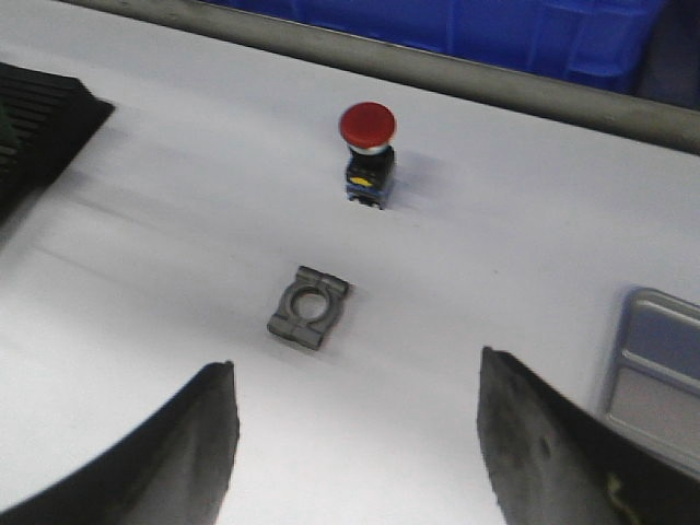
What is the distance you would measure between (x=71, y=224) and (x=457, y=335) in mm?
309

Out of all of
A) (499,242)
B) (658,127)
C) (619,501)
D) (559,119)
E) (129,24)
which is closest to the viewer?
(619,501)

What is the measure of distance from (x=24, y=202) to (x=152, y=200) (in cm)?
10.3

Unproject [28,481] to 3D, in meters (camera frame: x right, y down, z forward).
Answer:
(-0.195, 0.142, 0.333)

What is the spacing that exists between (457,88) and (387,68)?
6.5 cm

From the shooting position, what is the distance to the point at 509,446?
0.097 meters

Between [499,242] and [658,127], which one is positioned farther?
[658,127]

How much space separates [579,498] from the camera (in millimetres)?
70

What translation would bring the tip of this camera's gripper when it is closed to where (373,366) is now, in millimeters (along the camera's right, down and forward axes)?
(15, 45, 238)

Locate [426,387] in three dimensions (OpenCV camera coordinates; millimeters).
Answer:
(51, 88, 346)

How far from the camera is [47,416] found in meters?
0.353

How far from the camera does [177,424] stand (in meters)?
0.087

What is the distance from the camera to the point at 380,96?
1.560 ft

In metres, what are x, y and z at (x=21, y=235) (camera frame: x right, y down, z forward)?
(-0.255, -0.011, 0.426)

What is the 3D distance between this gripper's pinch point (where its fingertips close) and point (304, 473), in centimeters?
23.4

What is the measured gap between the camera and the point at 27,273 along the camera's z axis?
16.08 inches

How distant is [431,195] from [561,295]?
12.0 centimetres

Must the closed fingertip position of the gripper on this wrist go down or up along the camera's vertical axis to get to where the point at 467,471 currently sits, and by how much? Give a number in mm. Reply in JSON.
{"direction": "down", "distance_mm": 99}

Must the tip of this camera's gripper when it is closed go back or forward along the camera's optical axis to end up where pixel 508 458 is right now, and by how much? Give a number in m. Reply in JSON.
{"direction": "back", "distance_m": 0.018}

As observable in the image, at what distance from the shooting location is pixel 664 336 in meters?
0.349

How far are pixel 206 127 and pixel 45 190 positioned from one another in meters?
0.140

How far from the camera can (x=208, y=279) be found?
0.396 meters

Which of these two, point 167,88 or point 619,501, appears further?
point 167,88

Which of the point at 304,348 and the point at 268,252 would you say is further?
the point at 268,252

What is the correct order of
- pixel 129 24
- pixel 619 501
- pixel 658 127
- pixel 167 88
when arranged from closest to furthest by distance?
pixel 619 501 < pixel 658 127 < pixel 167 88 < pixel 129 24

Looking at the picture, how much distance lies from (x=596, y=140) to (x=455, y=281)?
6.80 inches

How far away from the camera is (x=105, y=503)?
0.067 meters
